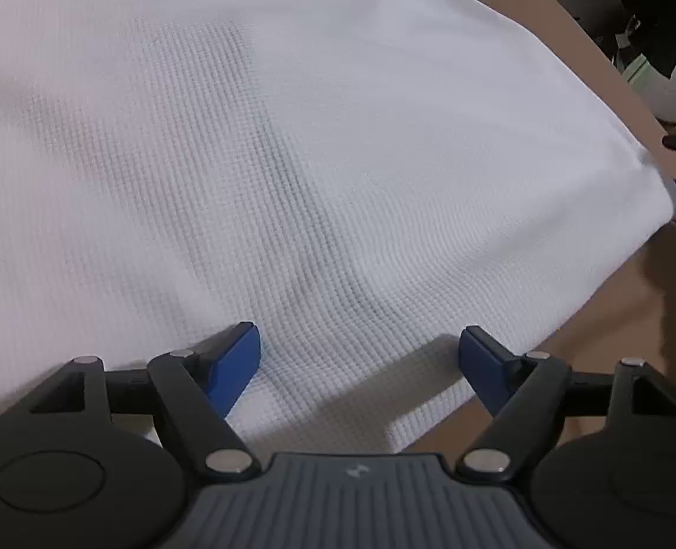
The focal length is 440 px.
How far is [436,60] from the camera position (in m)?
0.250

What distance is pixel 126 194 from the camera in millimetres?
140

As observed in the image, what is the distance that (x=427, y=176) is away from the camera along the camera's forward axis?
19.3 centimetres

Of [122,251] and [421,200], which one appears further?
[421,200]

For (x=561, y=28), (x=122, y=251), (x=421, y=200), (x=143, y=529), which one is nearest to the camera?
(x=143, y=529)

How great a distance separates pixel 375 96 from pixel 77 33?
154mm

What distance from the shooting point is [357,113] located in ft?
0.643

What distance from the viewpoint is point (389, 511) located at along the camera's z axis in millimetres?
54

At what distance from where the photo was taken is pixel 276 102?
17.7cm

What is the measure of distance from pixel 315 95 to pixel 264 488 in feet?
0.568

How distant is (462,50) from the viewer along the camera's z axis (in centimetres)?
27.4

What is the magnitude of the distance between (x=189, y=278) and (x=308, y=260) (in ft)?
0.137

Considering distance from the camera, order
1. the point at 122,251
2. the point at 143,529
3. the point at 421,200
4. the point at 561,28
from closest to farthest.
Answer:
the point at 143,529
the point at 122,251
the point at 421,200
the point at 561,28

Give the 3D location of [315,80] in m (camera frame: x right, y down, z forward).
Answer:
(-0.011, -0.091, 0.194)

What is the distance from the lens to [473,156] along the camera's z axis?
0.697 feet

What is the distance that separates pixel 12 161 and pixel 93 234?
1.95 inches

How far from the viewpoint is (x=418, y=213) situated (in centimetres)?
18.0

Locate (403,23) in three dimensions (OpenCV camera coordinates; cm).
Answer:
(4.3, -16.9, 26.1)

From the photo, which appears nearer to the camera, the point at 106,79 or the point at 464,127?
the point at 106,79

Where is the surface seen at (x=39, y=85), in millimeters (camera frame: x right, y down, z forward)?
(-126, -76, 140)

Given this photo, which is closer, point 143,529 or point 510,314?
point 143,529

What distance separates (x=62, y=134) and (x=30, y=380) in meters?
0.092

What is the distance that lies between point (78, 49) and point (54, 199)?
0.272ft
